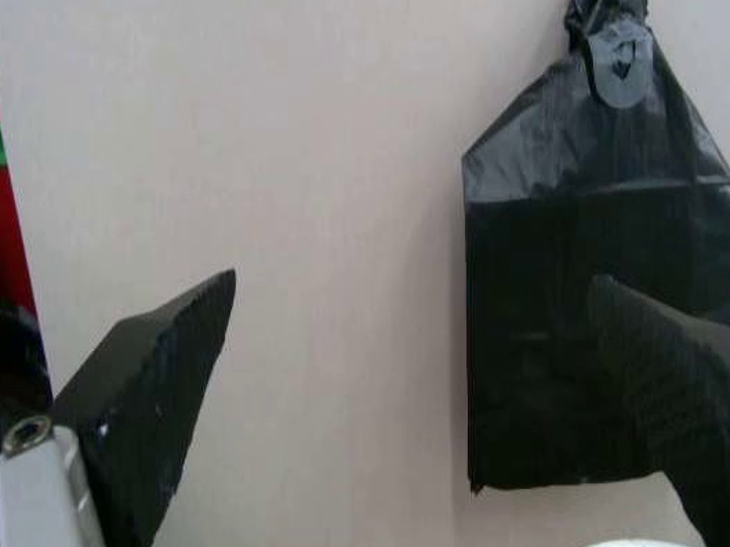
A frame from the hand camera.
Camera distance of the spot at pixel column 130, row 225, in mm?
478 mm
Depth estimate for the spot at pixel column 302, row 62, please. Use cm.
45.7 cm
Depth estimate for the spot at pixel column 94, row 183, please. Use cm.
46.6 cm
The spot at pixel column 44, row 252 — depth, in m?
0.477 m
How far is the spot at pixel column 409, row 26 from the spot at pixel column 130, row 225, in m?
0.330 m
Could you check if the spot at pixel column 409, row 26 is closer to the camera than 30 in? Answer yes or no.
yes
